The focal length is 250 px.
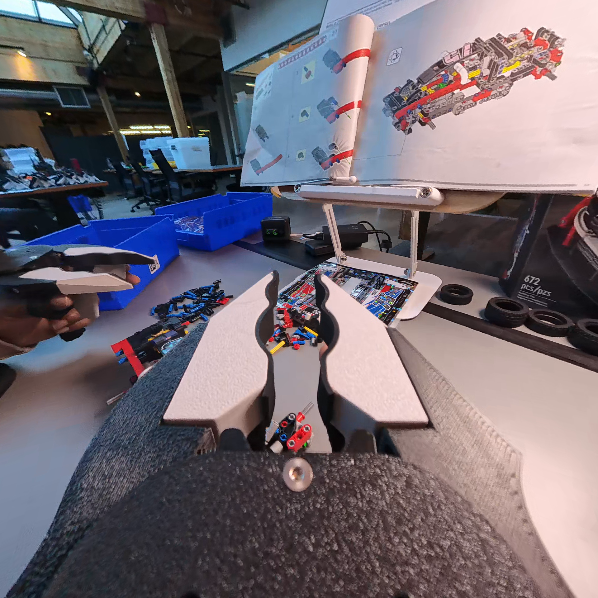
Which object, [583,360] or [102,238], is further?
[102,238]

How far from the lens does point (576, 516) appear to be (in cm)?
16.1

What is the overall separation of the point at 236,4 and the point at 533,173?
6.222 metres

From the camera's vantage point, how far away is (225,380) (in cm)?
7.3

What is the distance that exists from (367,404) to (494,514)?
3.0 centimetres

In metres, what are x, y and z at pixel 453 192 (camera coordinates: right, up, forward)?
(0.173, 0.118, 0.279)

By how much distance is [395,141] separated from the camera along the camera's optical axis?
301mm

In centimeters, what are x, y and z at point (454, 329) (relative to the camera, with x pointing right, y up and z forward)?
(20.3, -3.9, 32.6)

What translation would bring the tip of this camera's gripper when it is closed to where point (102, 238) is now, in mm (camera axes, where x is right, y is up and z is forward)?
(-498, 139, 481)

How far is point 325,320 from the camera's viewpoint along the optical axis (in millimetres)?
104

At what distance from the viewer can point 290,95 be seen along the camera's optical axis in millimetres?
390

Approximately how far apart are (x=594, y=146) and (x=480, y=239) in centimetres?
273.6

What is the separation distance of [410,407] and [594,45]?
14.11 inches

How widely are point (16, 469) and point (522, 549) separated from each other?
0.344 metres

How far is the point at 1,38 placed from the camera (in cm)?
479.7

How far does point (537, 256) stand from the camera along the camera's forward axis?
327 millimetres

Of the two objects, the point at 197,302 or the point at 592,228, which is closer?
the point at 592,228

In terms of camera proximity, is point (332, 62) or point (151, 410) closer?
point (151, 410)

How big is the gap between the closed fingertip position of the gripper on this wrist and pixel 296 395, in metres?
0.155

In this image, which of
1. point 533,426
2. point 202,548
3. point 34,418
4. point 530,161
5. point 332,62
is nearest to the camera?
point 202,548

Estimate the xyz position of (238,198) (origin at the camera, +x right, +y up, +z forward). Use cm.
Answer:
(-21.5, 35.4, 88.7)

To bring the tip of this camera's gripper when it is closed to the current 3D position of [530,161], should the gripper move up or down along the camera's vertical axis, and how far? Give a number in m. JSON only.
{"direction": "up", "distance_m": 0.115}

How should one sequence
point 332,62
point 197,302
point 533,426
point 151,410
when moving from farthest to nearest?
point 197,302 → point 332,62 → point 533,426 → point 151,410

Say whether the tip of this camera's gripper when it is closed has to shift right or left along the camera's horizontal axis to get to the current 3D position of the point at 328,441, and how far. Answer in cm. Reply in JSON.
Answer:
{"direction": "right", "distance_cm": 2.5}

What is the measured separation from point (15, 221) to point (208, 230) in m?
3.165

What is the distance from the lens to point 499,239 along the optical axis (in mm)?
2413

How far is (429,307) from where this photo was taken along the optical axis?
37.4 cm
